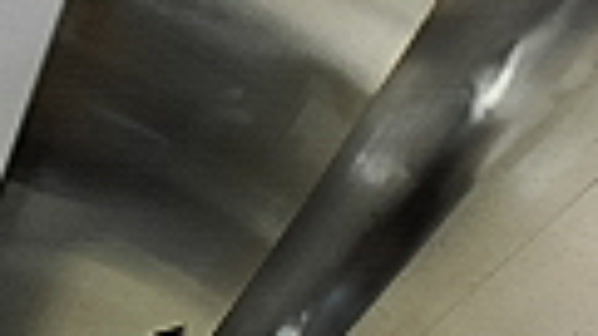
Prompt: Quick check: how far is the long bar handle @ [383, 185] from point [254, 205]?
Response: 8 centimetres.

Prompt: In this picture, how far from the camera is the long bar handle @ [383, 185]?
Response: 13 centimetres.

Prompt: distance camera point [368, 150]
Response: 13 centimetres.

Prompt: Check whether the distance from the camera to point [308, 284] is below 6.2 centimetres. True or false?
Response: False.

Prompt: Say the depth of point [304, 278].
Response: 14 centimetres.

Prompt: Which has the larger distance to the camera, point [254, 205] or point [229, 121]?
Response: Point [254, 205].

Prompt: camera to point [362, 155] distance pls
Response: 13 centimetres.

